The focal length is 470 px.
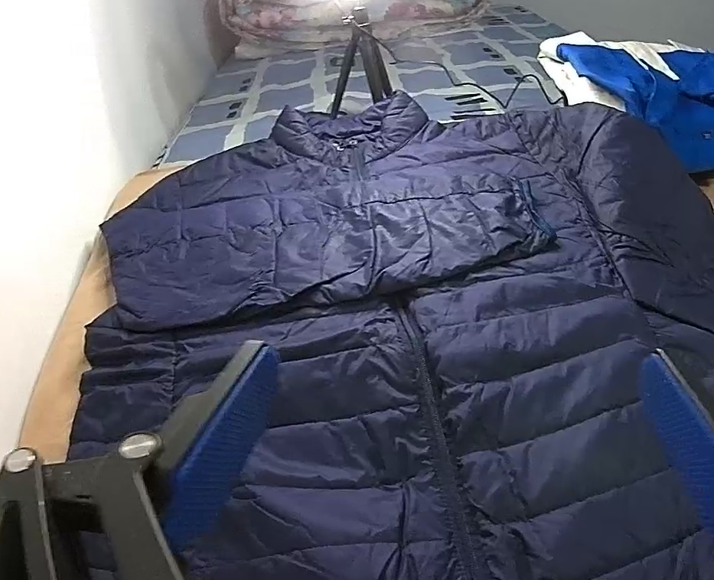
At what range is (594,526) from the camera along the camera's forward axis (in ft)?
0.798

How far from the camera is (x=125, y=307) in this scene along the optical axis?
0.441m

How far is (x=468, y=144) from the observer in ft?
1.919

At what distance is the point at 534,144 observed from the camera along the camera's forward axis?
559 millimetres

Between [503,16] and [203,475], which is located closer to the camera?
[203,475]

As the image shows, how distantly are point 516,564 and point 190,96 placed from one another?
1058 millimetres

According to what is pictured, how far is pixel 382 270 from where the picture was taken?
1.444 feet

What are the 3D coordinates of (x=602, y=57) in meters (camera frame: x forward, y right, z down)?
(0.513, 0.326, -0.315)

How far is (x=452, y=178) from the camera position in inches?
21.25

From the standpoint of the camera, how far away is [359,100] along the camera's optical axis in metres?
0.799

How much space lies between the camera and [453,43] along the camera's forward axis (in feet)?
3.362

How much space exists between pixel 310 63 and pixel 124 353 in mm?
870

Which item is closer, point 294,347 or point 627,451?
point 627,451

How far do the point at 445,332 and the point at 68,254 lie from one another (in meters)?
0.478

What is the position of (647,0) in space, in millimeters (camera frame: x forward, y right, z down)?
(1421, 1197, -1225)

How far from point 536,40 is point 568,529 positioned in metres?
1.153

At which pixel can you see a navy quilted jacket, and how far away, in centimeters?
[423,349], 37.7 centimeters
